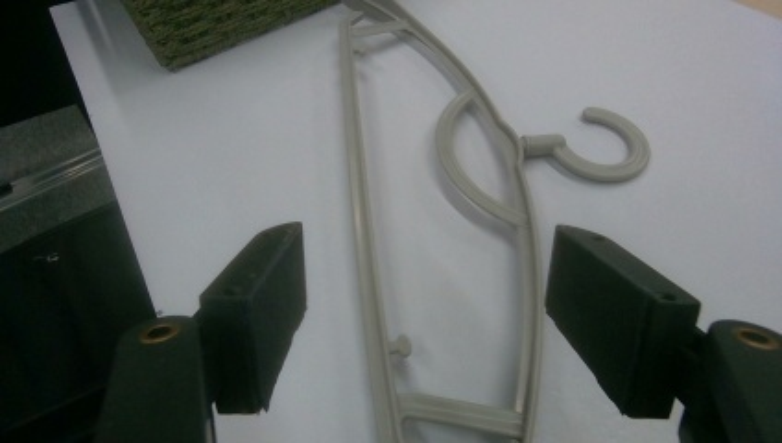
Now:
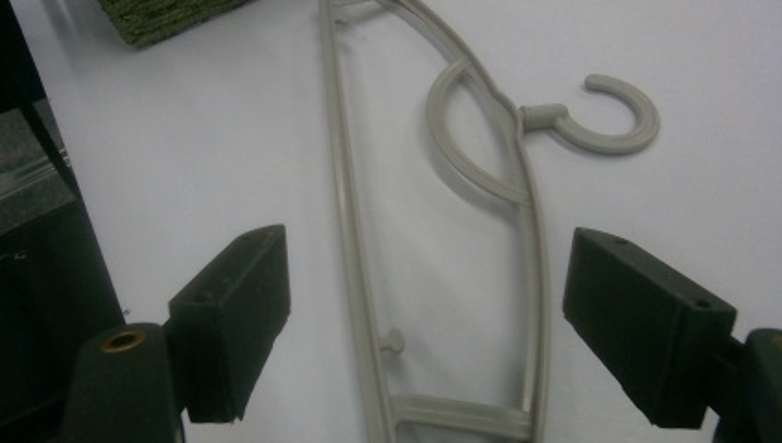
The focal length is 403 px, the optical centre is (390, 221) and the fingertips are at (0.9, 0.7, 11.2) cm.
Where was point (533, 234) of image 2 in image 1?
[530, 252]
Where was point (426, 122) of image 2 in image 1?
[435, 148]
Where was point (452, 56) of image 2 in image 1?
[461, 86]
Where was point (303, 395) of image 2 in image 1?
[318, 393]
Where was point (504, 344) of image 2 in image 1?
[501, 351]
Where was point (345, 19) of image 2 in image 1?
[363, 49]
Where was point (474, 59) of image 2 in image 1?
[481, 90]
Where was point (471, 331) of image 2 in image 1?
[471, 339]
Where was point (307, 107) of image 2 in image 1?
[325, 129]
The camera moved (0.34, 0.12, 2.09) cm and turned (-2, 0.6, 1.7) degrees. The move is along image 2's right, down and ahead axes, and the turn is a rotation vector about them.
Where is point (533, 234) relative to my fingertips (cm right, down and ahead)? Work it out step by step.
Match in image 1: (530, 252)
Lens distortion: small
Corrected for the turn = (530, 252) rotated by (2, -0.6, -1.7) degrees = (526, 234)
Parallax in x = 526 - 533 = -7 px, too small to triangulate
Depth by eye ≈ 19.9 cm
Right of the camera = (x - centre x) * depth / focal length = (533 - 390) * 19.9 / 403 = 7.1 cm
Down from the camera = (y - centre y) * depth / focal length = (234 - 221) * 19.9 / 403 = 0.6 cm
Offset = (right, down, depth) - fingertips = (7.1, 0.6, 19.9) - (0.9, 0.7, 11.2) = (6.2, -0.1, 8.7) cm
Between the fingers? no
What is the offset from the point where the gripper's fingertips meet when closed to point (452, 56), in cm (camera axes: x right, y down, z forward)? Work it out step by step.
Match in image 1: (461, 86)
Lens distortion: small, but there's too little parallax to triangulate reliably
Depth by eye ≈ 28.0 cm
Right of the camera = (x - centre x) * depth / focal length = (452 - 390) * 28.0 / 403 = 4.3 cm
Down from the camera = (y - centre y) * depth / focal length = (56 - 221) * 28.0 / 403 = -11.5 cm
Offset = (right, down, depth) - fingertips = (4.3, -11.5, 28.0) - (0.9, 0.7, 11.2) = (3.4, -12.2, 16.8) cm
Between the fingers? no
